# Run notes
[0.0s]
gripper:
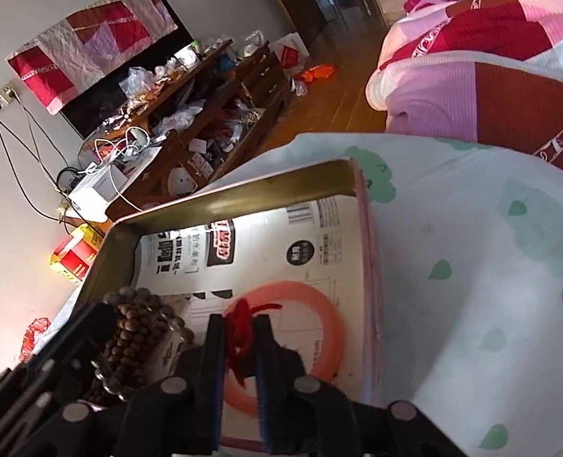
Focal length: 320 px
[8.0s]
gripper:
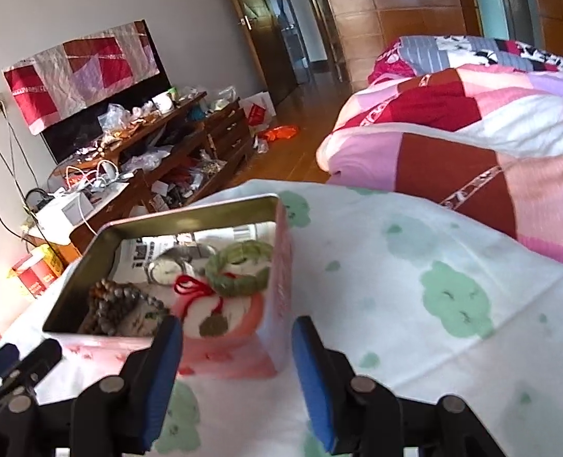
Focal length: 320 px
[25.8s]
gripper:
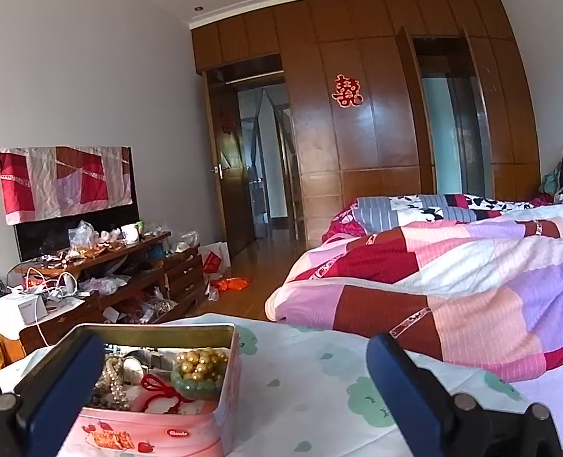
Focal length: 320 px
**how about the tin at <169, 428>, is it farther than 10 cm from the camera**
Yes.

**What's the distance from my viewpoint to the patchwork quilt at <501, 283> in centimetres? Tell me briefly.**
Depth: 48.1 cm.

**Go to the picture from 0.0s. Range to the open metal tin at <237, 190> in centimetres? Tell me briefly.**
20.6 cm, roughly.

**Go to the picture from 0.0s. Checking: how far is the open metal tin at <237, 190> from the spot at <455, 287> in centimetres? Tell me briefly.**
Roughly 14.5 cm in a straight line.

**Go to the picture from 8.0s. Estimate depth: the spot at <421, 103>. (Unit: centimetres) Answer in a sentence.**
Its depth is about 62.9 cm.

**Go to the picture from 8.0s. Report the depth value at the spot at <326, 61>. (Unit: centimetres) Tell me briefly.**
Roughly 390.5 cm.

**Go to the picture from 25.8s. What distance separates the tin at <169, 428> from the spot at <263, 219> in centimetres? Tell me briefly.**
Roughly 419.6 cm in a straight line.

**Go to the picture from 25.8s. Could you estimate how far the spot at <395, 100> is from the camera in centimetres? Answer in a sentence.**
That's 275.1 cm.

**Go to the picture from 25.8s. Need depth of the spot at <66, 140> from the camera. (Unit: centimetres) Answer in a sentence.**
It's about 151.4 cm away.

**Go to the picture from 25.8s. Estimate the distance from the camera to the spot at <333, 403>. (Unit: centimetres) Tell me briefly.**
Somewhere near 24.1 cm.

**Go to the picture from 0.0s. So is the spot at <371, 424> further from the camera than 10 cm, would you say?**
No.

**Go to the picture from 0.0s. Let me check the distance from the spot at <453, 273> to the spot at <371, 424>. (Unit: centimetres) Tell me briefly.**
Roughly 10.9 cm.

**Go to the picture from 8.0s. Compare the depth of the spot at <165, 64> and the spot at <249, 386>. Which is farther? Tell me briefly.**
the spot at <165, 64>

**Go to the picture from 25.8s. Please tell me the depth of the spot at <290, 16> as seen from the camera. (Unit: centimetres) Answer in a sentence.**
The spot at <290, 16> sits about 282.0 cm away.

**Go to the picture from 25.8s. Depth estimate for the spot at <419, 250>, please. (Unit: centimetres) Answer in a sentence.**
The spot at <419, 250> sits about 73.1 cm away.

